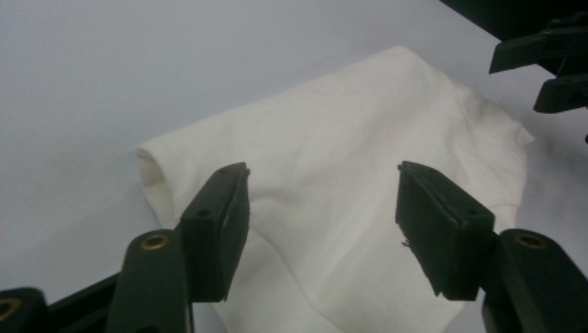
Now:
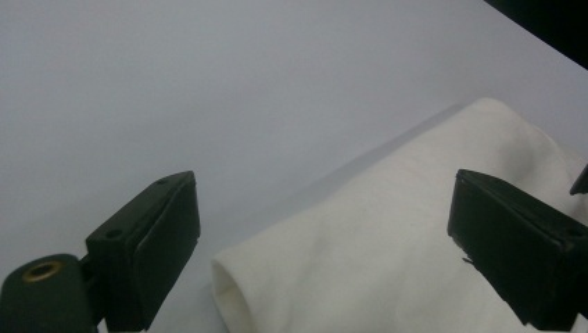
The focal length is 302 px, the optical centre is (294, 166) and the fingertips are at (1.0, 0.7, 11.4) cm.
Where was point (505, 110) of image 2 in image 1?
[412, 56]
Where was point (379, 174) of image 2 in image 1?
[291, 93]
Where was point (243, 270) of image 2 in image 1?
[162, 155]
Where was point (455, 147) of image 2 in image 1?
[362, 79]
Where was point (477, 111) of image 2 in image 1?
[388, 55]
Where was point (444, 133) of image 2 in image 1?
[354, 68]
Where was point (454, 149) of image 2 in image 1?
[360, 79]
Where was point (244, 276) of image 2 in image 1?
[164, 160]
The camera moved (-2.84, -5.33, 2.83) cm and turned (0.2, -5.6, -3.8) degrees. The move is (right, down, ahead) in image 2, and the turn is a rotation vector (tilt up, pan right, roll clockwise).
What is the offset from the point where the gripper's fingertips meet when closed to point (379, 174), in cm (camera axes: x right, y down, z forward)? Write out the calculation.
Match in image 1: (291, 93)
Lens distortion: small
Without the rotation = (291, 93) rotated by (-0.2, 5.6, 3.8) degrees = (325, 95)
Disparity in y = 95 - 174 = -79 px
Pixels from centre = 95 - 166 = -71 px
Depth = (focal length * move down - pixels from centre * move ahead) / disparity = (302 * (-5.33) - (-71) * 2.83) / (-79) = (-1609.66 - (-200.93)) / (-79) = -1408.73 / (-79) = 17.8 cm
Right of the camera = (x - centre x) * depth / focal length = (379 - 294) * 17.8 / 302 = 5.0 cm
Down from the camera = (y - centre y) * depth / focal length = (174 - 166) * 17.8 / 302 = 0.5 cm
From the fingertips = (right, down, depth) - fingertips = (5.0, 0.5, 17.8) - (1.0, 0.7, 11.4) = (4.0, -0.2, 6.4) cm
Between the fingers? no
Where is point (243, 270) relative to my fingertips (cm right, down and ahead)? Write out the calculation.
Match in image 1: (162, 155)
Lens distortion: small
Without the rotation = (162, 155) rotated by (-0.2, 5.6, 3.8) degrees = (197, 149)
Disparity in y = 149 - 270 = -121 px
Pixels from centre = 149 - 166 = -17 px
Depth = (focal length * move down - pixels from centre * move ahead) / disparity = (302 * (-5.33) - (-17) * 2.83) / (-121) = (-1609.66 - (-48.11)) / (-121) = -1561.55 / (-121) = 12.9 cm
Right of the camera = (x - centre x) * depth / focal length = (243 - 294) * 12.9 / 302 = -2.2 cm
Down from the camera = (y - centre y) * depth / focal length = (270 - 166) * 12.9 / 302 = 4.4 cm
From the fingertips = (right, down, depth) - fingertips = (-2.2, 4.4, 12.9) - (1.0, 0.7, 11.4) = (-3.2, 3.7, 1.5) cm
Between the fingers? no
